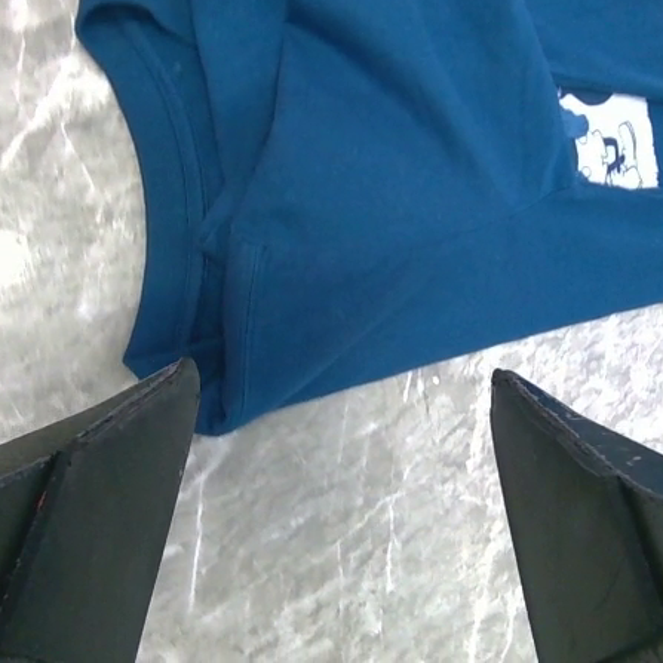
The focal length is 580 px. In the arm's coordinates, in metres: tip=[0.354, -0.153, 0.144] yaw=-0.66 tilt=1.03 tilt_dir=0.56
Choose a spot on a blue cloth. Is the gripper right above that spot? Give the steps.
Blue cloth: at (373, 206)
Where the gripper would land: (226, 363)
Error right in the image ≈ 0.075 m
Error up in the image ≈ 0.077 m
Image right, in the arm's axes = (cos(yaw), sin(yaw)) = (cos(-0.66), sin(-0.66)) = (0.790, -0.613)
Image up, in the arm's axes = (-sin(yaw), cos(yaw)) = (0.613, 0.790)
Move = error right · image right + error up · image up = 0.075 · (0.790, -0.613) + 0.077 · (0.613, 0.790) = (0.106, 0.015) m
Target = tip + move = (0.354, -0.153) + (0.106, 0.015) = (0.460, -0.138) m
Length of the move = √(0.106² + 0.015²) = 0.107 m
Lined up (within 0.02 m)? 0.107 ≥ 0.02, so no
